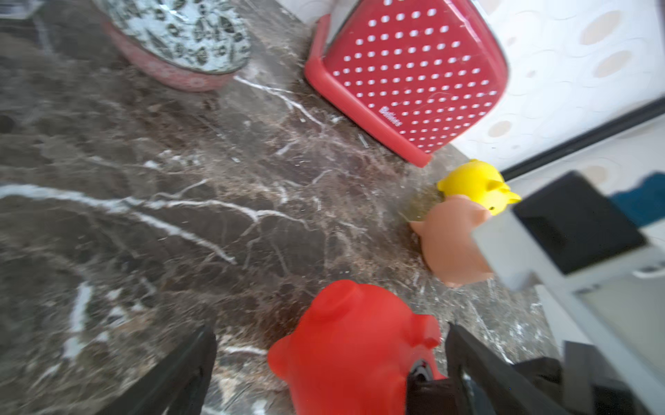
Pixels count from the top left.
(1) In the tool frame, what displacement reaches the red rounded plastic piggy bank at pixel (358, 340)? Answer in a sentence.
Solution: The gripper should go 1.7 centimetres to the right, 4.0 centimetres down and 2.7 centimetres forward.
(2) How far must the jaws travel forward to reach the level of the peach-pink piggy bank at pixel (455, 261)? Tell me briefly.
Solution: Looks like 18.5 centimetres.
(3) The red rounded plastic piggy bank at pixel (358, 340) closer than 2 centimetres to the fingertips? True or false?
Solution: False
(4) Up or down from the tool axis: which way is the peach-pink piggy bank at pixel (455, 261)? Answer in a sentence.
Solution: For pointing at the peach-pink piggy bank at pixel (455, 261), the required vertical shift in the gripper's frame is down.
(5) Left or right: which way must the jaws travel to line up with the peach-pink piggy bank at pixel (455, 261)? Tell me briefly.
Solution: Right, as far as I can tell.
